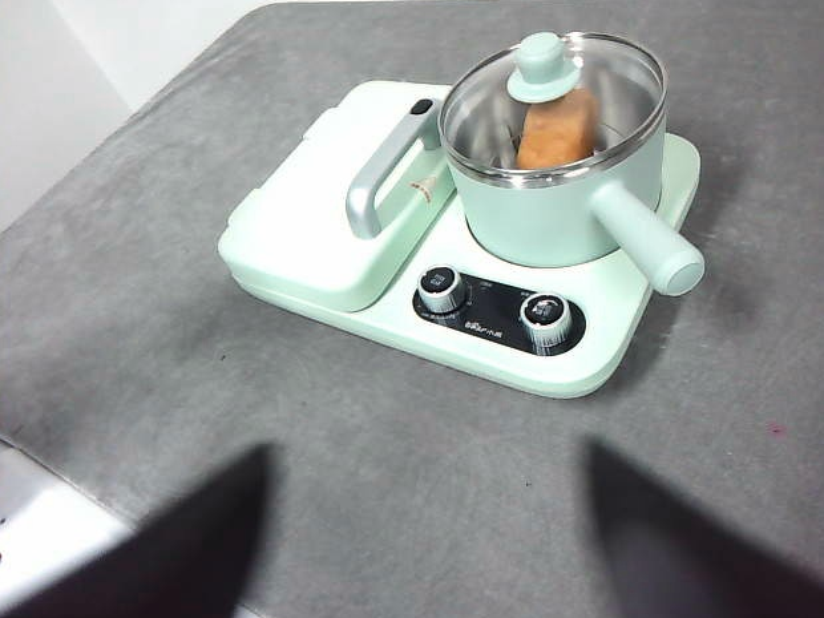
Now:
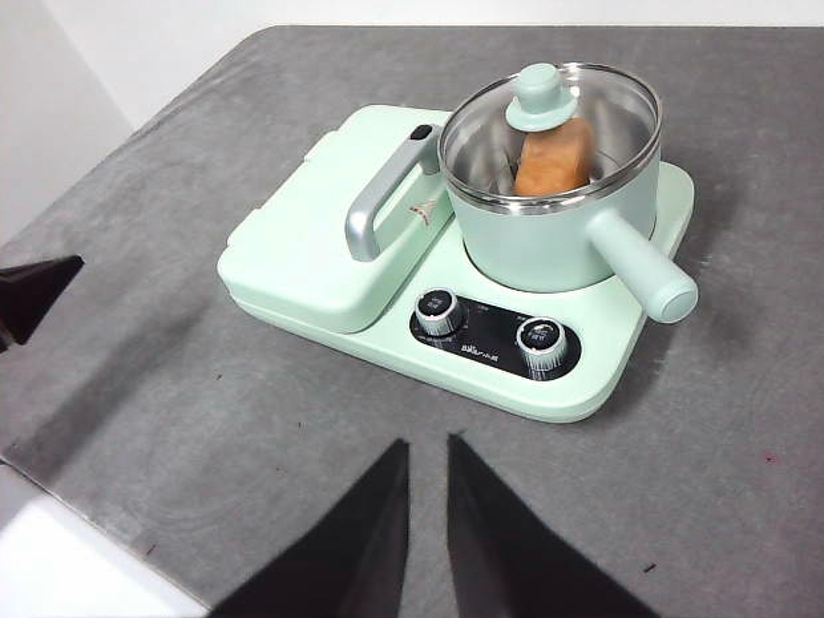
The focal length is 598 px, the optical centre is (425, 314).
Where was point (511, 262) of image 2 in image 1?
[514, 237]
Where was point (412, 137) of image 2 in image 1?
[412, 112]
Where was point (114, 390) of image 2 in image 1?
[119, 372]
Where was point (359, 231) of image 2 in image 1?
[360, 210]
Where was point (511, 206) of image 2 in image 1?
[513, 180]
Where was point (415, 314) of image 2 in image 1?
[417, 291]
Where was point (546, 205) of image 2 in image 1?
[550, 178]
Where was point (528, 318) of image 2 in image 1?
[531, 293]
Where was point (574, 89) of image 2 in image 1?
[577, 59]
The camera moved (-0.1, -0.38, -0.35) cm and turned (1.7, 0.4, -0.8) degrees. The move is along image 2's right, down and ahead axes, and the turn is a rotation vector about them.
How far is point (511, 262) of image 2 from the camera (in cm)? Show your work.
Same point in image 1: (514, 237)
Lens distortion: small
Corrected for the turn = (514, 237) rotated by (-1.7, -0.4, 0.8) degrees = (510, 256)
Disparity in y = 256 − 262 = -6 px, too small to triangulate
Estimated depth ≈ 43.6 cm
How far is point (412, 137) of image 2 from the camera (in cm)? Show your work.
Same point in image 1: (412, 112)
Lens distortion: small
Corrected for the turn = (412, 112) rotated by (-1.7, -0.4, 0.8) degrees = (411, 131)
Disparity in y = 131 − 137 = -6 px, too small to triangulate
Estimated depth ≈ 50.4 cm
